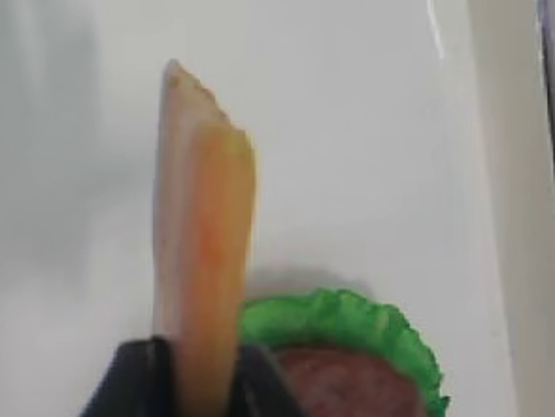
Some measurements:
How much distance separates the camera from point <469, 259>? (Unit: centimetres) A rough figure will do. 36 cm
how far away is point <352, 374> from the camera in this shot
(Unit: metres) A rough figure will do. 0.27 m
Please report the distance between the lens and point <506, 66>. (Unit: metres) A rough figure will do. 0.34 m
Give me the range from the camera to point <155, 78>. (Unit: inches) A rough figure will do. 11 in
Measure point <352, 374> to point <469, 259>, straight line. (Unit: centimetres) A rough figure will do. 10 cm
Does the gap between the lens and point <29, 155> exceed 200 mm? Yes
